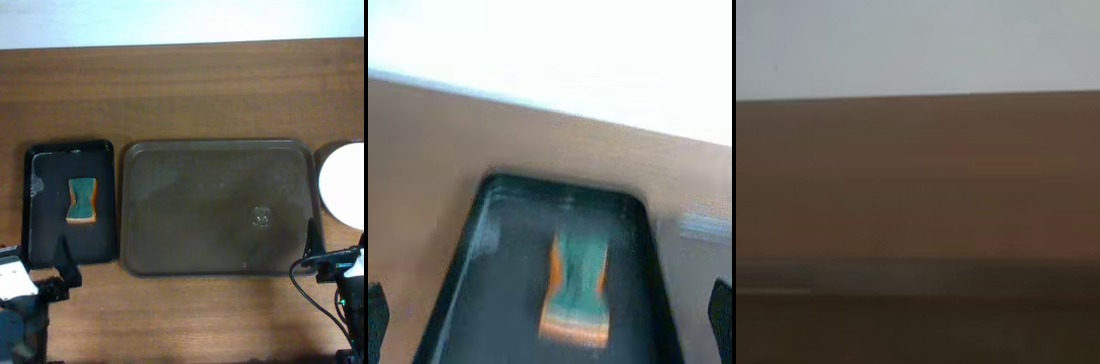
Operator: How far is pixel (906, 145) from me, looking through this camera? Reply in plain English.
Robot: From the lens, pixel (906, 145) is about 57.8 centimeters away.
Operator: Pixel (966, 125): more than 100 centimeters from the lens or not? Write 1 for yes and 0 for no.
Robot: 0
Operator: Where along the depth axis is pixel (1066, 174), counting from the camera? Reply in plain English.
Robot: The image puts pixel (1066, 174) at a depth of 48.9 centimeters.
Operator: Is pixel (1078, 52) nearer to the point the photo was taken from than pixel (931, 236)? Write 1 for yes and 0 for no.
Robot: 0
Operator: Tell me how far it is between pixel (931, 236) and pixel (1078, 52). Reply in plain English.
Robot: The direct distance between pixel (931, 236) and pixel (1078, 52) works out to 25.0 centimeters.
